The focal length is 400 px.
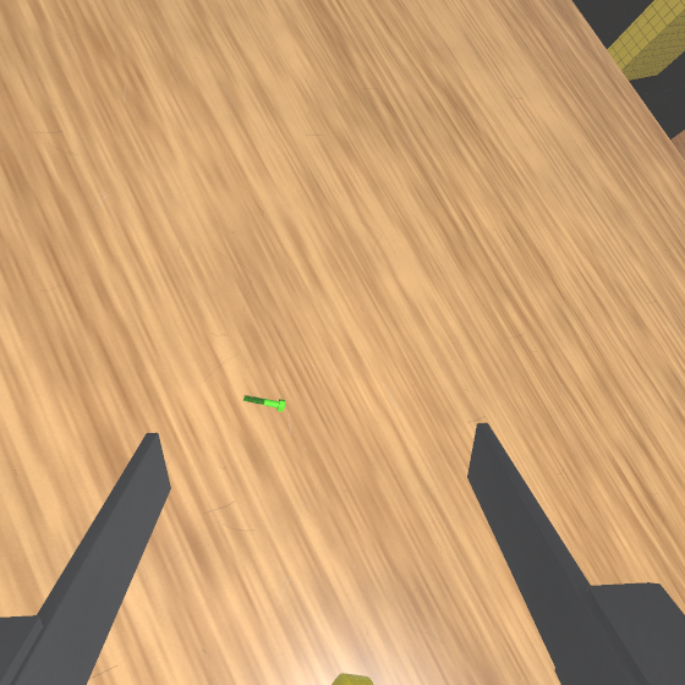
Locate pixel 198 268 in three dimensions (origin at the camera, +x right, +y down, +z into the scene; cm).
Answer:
(-6.6, -3.4, 18.6)

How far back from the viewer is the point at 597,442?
231 millimetres

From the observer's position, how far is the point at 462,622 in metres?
0.175

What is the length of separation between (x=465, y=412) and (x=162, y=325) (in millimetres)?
151

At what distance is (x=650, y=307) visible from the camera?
285 mm

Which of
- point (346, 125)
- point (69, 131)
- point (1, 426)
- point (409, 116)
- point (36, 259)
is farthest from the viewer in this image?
point (409, 116)

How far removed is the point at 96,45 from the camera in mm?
204

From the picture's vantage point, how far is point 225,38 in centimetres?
23.3

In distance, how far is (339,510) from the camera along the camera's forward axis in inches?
6.81

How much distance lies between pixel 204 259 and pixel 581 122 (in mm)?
327

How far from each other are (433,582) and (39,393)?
6.98 inches

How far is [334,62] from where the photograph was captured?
256mm

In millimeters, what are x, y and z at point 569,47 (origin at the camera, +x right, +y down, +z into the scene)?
(203, -264, 361)

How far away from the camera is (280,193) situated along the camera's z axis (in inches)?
8.37

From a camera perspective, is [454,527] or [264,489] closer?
[264,489]

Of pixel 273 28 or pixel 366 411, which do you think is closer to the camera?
pixel 366 411

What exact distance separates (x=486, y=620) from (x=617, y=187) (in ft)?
1.050
